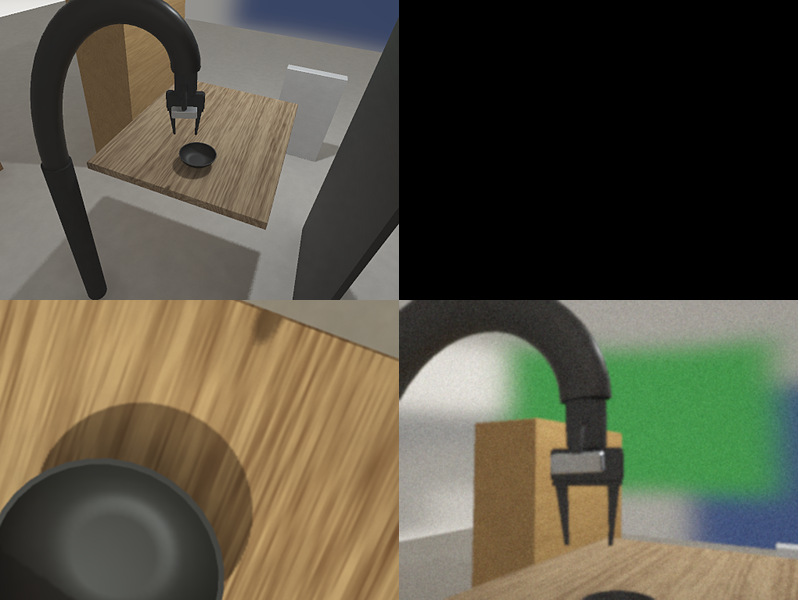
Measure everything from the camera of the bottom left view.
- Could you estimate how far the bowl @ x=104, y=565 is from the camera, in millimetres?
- 234 mm from the camera.
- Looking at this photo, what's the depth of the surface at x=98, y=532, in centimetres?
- Its depth is about 23 cm.
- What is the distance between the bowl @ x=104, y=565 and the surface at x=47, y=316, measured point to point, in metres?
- About 0.15 m, straight-line.
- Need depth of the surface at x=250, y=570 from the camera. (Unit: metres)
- It's about 0.24 m away.
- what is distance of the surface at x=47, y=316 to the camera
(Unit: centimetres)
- Somewhere near 22 cm.
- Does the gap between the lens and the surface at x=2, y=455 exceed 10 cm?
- Yes
